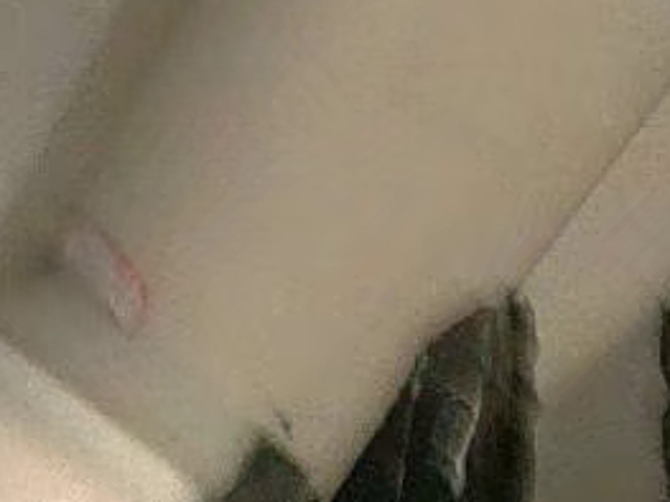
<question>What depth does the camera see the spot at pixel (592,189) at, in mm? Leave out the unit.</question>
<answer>609</answer>
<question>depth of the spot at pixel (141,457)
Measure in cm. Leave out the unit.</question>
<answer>73.3</answer>
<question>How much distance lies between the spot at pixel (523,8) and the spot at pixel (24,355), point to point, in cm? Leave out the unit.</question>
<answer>39.4</answer>
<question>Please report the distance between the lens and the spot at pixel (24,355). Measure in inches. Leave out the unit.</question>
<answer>28.0</answer>
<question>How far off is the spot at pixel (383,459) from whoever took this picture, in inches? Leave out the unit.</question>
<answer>3.3</answer>
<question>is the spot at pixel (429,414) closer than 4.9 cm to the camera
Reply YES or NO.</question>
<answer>NO</answer>
